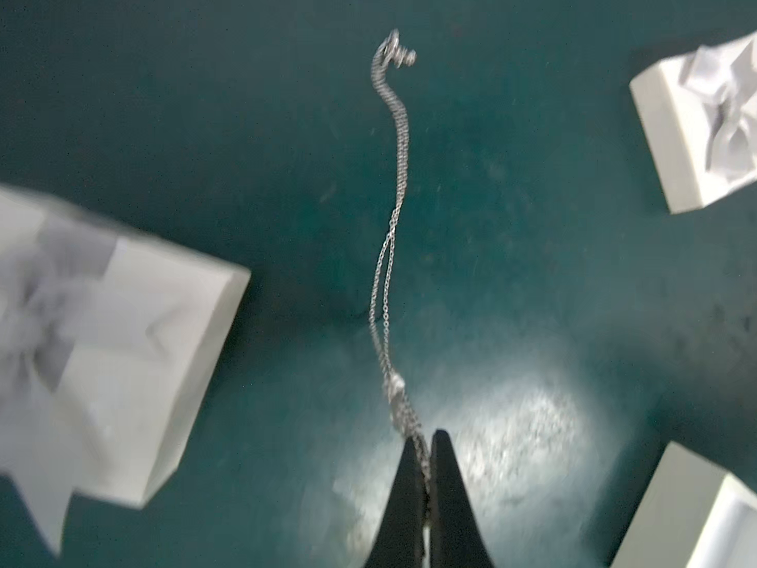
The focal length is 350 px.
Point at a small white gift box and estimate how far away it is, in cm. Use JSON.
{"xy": [706, 96], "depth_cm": 17.8}
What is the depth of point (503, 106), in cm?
18.0
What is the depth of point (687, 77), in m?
0.175
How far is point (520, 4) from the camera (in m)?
0.184
